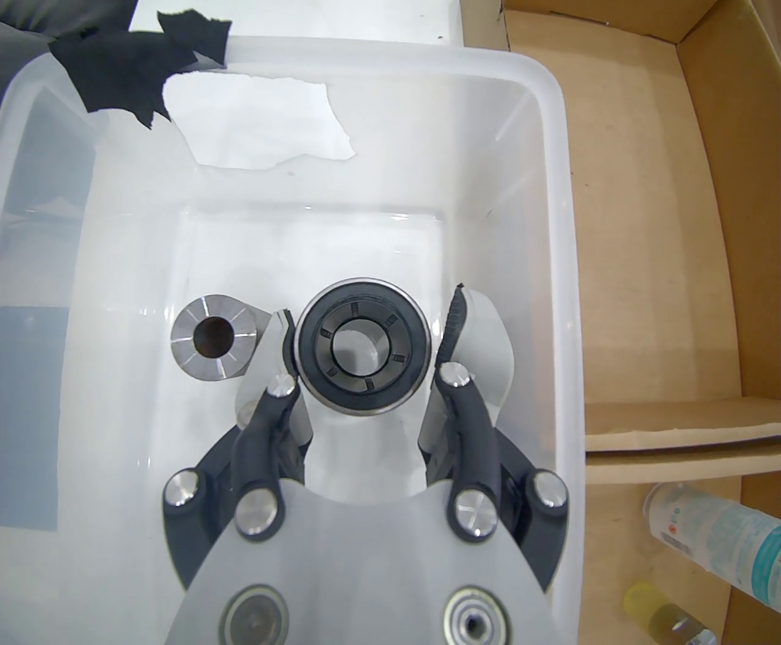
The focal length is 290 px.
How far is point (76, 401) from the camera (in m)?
0.165
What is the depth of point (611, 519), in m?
0.173
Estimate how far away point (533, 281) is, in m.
0.099
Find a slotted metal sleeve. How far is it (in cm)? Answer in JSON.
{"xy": [182, 349], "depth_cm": 12.6}
